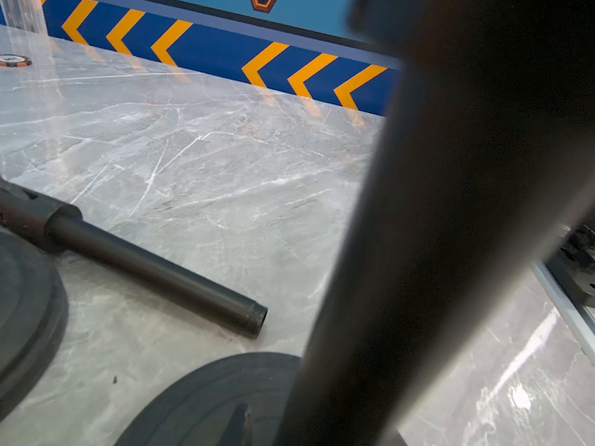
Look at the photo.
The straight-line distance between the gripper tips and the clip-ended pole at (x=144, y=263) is 0.103 m.
